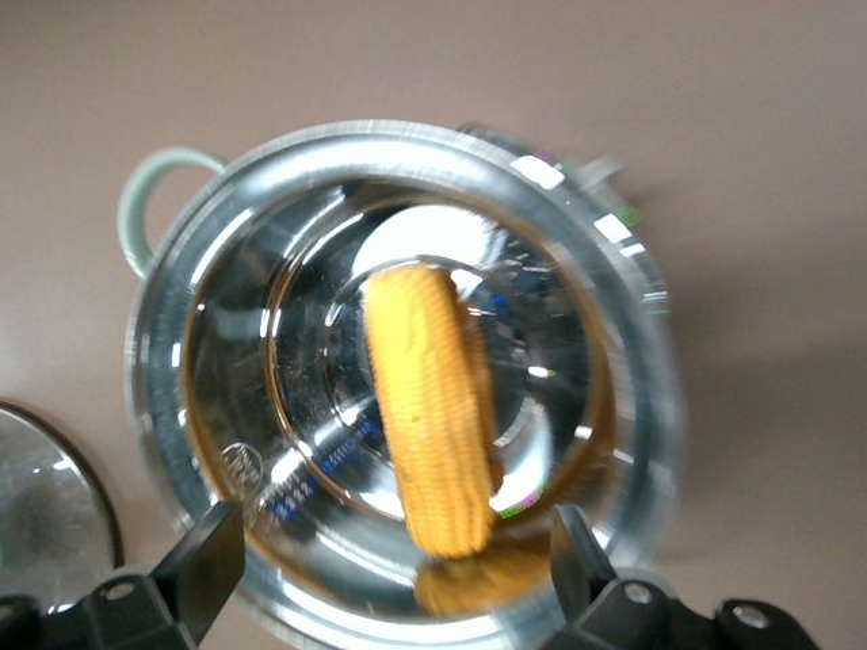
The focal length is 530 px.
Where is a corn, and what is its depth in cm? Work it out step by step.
Position in the image: (431, 379)
Opposite edges: (408, 265), (466, 553)
Size in pixels = sqrt((466 - 408)^2 + (553 - 265)^2) = 294 px
Actual size ≈ 13.2 cm
Distance = focal length * actual size / size in pixels = 530 * 13.2 / 294 = 23.8 cm
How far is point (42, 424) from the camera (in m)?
0.45
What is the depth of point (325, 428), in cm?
33.0
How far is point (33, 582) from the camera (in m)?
0.45
